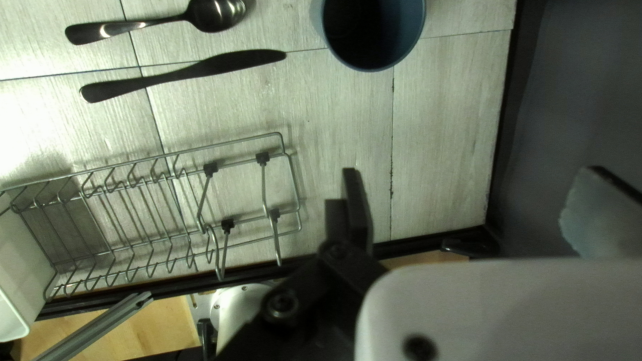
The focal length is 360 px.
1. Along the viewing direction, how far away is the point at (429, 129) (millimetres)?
511 mm
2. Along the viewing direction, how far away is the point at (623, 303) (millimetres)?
73 mm
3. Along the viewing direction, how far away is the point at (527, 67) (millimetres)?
494 mm
